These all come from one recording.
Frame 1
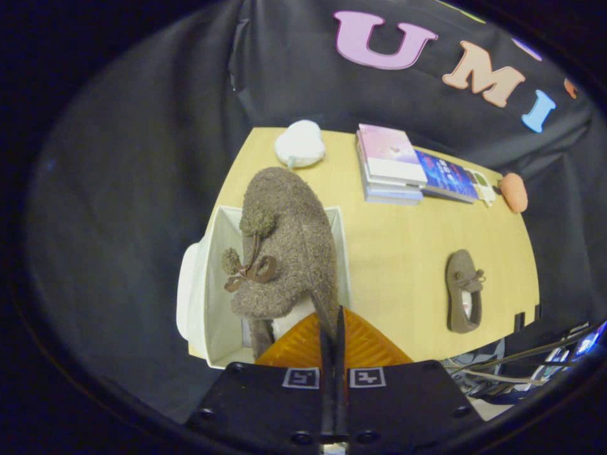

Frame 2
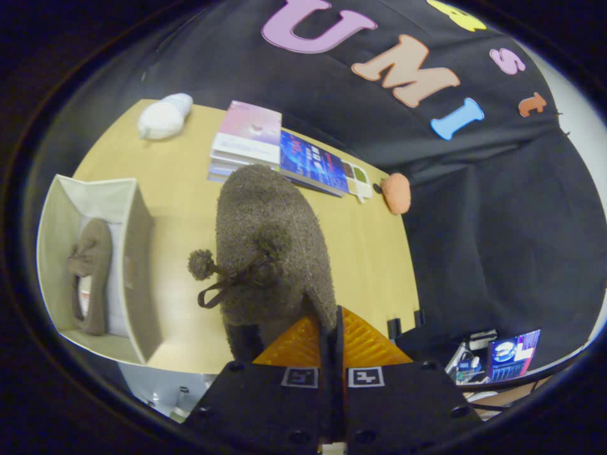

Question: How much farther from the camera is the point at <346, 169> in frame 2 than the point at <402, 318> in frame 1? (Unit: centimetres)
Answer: 38.1 centimetres

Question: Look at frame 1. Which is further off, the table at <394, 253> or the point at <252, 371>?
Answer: the table at <394, 253>

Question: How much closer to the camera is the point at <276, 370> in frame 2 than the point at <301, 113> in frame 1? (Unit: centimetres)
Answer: 71.9 centimetres

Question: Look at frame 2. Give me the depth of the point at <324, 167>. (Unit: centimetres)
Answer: 59.7 centimetres

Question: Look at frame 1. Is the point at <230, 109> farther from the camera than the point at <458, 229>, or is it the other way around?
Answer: the point at <230, 109>

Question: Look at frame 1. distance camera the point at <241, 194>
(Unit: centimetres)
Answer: 51.9 centimetres

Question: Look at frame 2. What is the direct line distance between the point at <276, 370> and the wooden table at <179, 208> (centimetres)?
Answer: 40.4 centimetres

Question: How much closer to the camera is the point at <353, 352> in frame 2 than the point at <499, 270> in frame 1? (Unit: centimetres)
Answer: 31.6 centimetres

